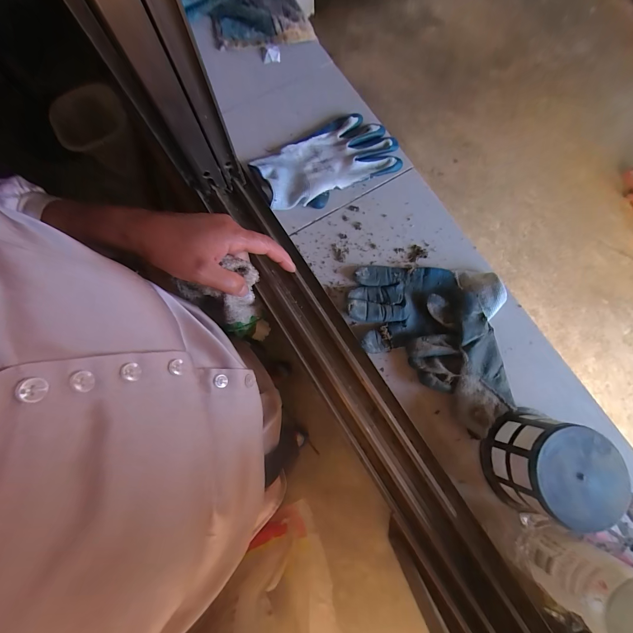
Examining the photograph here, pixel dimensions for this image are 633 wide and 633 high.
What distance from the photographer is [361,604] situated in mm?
1099

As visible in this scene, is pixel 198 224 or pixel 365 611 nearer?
pixel 198 224

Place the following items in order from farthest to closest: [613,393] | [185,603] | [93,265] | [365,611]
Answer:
1. [613,393]
2. [365,611]
3. [185,603]
4. [93,265]

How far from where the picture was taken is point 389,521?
1153mm

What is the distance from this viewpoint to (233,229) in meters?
0.282

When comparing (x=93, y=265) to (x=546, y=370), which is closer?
(x=93, y=265)

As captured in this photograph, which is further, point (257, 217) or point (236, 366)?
point (257, 217)

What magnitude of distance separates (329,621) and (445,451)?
693 millimetres

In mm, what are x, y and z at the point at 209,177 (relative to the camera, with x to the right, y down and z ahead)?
(-121, -157, 338)

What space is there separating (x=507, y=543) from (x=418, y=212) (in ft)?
1.320

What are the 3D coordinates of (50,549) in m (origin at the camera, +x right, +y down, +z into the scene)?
(-0.114, 0.100, 0.128)

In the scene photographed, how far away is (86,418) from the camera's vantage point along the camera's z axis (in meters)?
0.154

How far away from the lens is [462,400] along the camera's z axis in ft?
1.098

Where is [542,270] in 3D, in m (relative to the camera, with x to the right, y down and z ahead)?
(1.108, -0.225, 1.468)

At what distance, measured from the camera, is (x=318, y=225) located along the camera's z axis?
0.393m

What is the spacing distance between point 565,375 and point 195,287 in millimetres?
446

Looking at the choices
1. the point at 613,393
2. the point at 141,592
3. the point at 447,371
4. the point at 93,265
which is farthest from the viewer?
the point at 613,393

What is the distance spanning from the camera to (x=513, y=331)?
384mm

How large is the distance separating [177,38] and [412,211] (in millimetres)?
308

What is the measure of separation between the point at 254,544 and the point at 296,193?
2.760ft

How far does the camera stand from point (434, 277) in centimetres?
38.3

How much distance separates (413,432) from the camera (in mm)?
334

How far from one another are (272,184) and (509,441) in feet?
1.314
